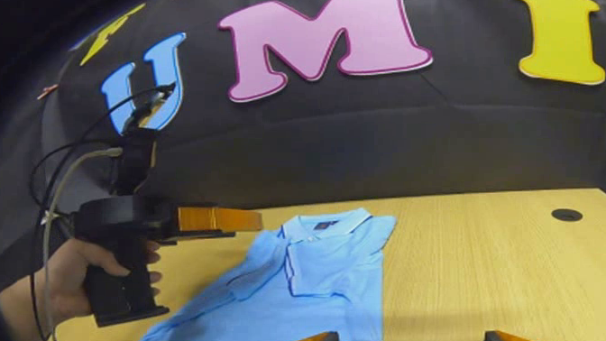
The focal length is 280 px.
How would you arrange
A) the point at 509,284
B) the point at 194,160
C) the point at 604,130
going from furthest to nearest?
the point at 194,160 > the point at 604,130 > the point at 509,284

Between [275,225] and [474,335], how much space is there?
48.3cm

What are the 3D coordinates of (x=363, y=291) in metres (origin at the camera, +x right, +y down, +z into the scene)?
(0.067, 0.162, 0.288)

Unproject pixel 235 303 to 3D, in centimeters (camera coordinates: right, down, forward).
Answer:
(-11.4, 20.0, 34.3)

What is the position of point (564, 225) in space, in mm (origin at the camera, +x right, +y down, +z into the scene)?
(390, 71, 263)

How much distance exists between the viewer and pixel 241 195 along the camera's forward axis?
0.732 meters

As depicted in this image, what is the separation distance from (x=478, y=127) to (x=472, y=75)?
119mm

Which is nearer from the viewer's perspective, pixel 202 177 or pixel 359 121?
pixel 359 121

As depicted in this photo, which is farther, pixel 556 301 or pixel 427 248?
pixel 427 248

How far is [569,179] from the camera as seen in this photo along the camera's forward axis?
0.367 meters

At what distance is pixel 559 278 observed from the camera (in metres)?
0.176

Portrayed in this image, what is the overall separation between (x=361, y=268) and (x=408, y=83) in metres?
0.351

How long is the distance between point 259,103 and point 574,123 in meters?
0.619

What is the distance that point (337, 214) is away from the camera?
553 mm

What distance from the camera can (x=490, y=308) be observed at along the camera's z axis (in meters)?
0.187

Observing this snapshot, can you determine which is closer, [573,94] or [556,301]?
[556,301]

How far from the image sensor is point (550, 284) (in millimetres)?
174

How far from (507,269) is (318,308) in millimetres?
239

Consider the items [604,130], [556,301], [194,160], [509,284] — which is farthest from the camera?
[194,160]

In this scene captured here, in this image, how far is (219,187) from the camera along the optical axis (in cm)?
74.0

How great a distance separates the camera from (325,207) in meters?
0.622

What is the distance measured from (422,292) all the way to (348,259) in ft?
0.451

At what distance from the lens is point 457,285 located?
24.1 cm
